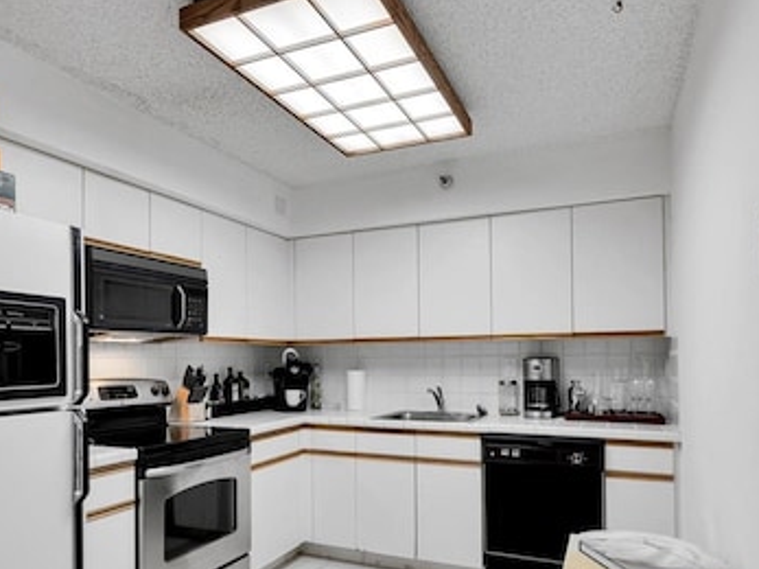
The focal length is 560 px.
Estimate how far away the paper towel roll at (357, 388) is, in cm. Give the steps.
Endpoints: (356, 369), (356, 411)
True size ~ 30.3 cm
Apparent size = 411 - 369 = 42 px
Distance from the camera = focal length * true size / apparent size = 560 * 30.3 / 42 = 404.0 cm
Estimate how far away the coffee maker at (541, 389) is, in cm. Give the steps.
Endpoints: (540, 354), (542, 417)
True size ~ 39.8 cm
Apparent size = sqrt((542 - 540)**2 + (417 - 354)**2) = 63 px
Distance from the camera = focal length * true size / apparent size = 560 * 39.8 / 63 = 353.8 cm
